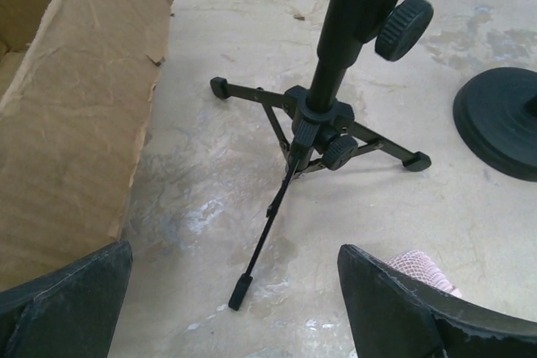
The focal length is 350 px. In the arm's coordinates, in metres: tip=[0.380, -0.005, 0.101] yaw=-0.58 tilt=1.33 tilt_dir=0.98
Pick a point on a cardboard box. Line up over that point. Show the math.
Cardboard box: pixel (31, 72)
Spot straight below the gripper: (236, 291)
Error right in the image ≈ -0.076 m
Error up in the image ≈ 0.053 m
Image right, in the arm's axes = (cos(yaw), sin(yaw)) = (cos(-0.58), sin(-0.58)) = (0.836, -0.548)
Image up, in the arm's axes = (-sin(yaw), cos(yaw)) = (0.548, 0.836)
Move = error right × image right + error up × image up = -0.076 × (0.836, -0.548) + 0.053 × (0.548, 0.836) = (-0.034, 0.086) m
Goal = tip + move = (0.380, -0.005) + (-0.034, 0.086) = (0.346, 0.081) m
Distance to move = √((-0.034)² + 0.086²) = 0.092 m
Lined up to begin with (within 0.02 m)? 0.092 ≥ 0.02, so no
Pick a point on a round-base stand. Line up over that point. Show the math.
Round-base stand: pixel (534, 148)
Spot straight below the gripper: (236, 291)
Error right in the image ≈ 0.233 m
Error up in the image ≈ 0.112 m
Image right, in the arm's axes = (cos(yaw), sin(yaw)) = (cos(-0.58), sin(-0.58)) = (0.836, -0.548)
Image up, in the arm's axes = (-sin(yaw), cos(yaw)) = (0.548, 0.836)
Move = error right × image right + error up × image up = 0.233 × (0.836, -0.548) + 0.112 × (0.548, 0.836) = (0.256, -0.034) m
Goal = tip + move = (0.380, -0.005) + (0.256, -0.034) = (0.636, -0.039) m
Distance to move = √(0.256² + (-0.034)²) = 0.258 m
Lined up to begin with (within 0.02 m)? 0.258 ≥ 0.02, so no
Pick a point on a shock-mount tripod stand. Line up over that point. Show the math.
Shock-mount tripod stand: pixel (361, 20)
Spot straight below the gripper: (236, 291)
Error right in the image ≈ 0.046 m
Error up in the image ≈ 0.067 m
Image right, in the arm's axes = (cos(yaw), sin(yaw)) = (cos(-0.58), sin(-0.58)) = (0.836, -0.548)
Image up, in the arm's axes = (-sin(yaw), cos(yaw)) = (0.548, 0.836)
Move = error right × image right + error up × image up = 0.046 × (0.836, -0.548) + 0.067 × (0.548, 0.836) = (0.075, 0.031) m
Goal = tip + move = (0.380, -0.005) + (0.075, 0.031) = (0.455, 0.026) m
Distance to move = √(0.075² + 0.031²) = 0.081 m
Lined up to begin with (within 0.02 m)? 0.081 ≥ 0.02, so no
